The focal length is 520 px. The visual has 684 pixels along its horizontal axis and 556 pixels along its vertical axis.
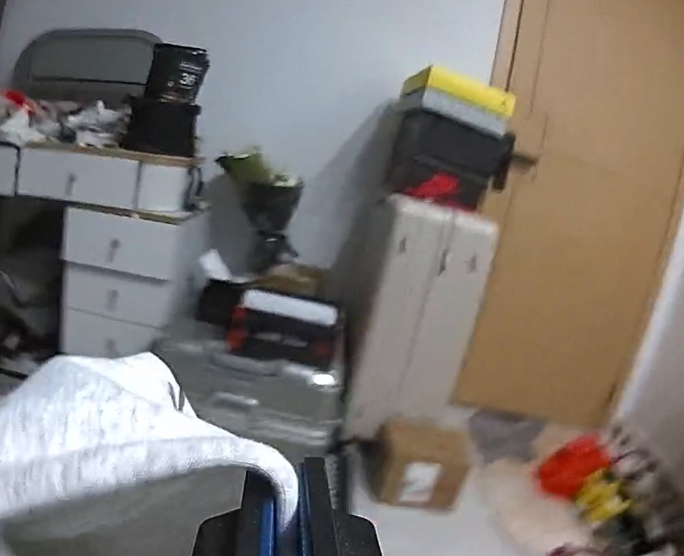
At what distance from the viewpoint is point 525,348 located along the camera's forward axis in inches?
74.37

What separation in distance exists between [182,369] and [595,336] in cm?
156.8

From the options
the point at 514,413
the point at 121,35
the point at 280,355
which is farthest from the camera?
the point at 514,413

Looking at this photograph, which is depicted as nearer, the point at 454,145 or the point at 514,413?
the point at 454,145

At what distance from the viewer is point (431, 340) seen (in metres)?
1.322

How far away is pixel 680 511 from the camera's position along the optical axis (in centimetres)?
128.5

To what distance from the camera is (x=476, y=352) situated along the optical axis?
6.192 ft

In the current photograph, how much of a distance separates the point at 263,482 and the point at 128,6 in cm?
192.5

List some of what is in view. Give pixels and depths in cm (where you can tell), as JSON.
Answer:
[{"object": "grey garment", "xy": [69, 459]}, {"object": "wooden door", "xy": [593, 171], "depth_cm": 173.4}]

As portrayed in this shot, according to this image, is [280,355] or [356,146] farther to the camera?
[356,146]

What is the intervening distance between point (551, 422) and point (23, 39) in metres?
2.589

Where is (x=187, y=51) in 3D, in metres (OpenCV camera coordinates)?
(-0.385, -0.604, 1.230)

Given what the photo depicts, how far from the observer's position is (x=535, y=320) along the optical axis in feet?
6.111

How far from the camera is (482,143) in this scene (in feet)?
4.377

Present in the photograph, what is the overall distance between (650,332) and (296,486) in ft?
7.178

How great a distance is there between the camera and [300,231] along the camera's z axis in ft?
5.800

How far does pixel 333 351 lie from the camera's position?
1.152 m

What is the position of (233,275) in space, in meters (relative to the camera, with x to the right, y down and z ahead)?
(-0.337, -0.008, 1.598)
